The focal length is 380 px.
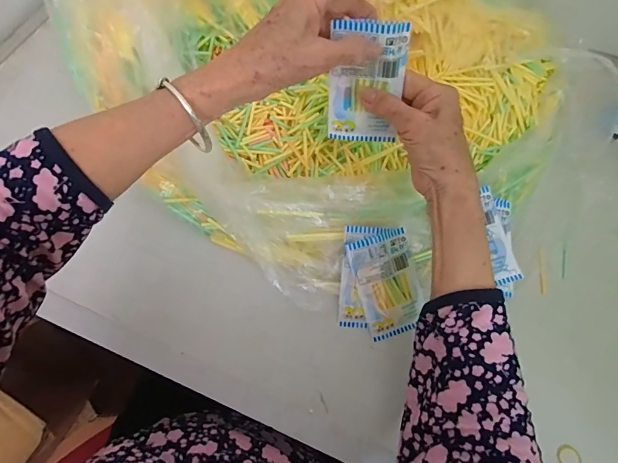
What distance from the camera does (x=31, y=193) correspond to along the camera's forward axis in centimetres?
24.6

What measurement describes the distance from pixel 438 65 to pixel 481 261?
0.297 meters

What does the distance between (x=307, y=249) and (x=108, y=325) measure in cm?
21.1

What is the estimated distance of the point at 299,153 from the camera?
448mm

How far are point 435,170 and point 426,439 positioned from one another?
20.7 centimetres

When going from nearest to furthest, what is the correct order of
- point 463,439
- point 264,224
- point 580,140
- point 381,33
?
1. point 463,439
2. point 381,33
3. point 264,224
4. point 580,140

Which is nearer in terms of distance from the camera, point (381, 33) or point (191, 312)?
point (381, 33)

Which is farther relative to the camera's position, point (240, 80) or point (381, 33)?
point (381, 33)

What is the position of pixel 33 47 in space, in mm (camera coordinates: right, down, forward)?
(-381, -254, 524)

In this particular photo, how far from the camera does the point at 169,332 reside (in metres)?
0.395

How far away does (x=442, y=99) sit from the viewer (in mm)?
306

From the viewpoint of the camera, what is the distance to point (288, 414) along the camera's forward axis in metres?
0.375

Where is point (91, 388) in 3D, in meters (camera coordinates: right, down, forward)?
(-0.340, 0.245, 0.592)

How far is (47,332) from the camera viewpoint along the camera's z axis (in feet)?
1.749

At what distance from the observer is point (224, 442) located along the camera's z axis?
1.183ft

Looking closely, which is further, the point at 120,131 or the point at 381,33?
the point at 381,33

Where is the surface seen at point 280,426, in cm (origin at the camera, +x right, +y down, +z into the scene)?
(-2.8, 19.2, 37.1)

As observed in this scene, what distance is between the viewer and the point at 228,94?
272mm

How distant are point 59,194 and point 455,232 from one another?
28.9 cm

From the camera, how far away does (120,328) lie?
1.234 feet

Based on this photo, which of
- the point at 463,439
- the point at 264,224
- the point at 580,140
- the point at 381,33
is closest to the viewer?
the point at 463,439

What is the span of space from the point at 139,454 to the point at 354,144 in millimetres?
378

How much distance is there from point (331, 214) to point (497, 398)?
21.3 cm
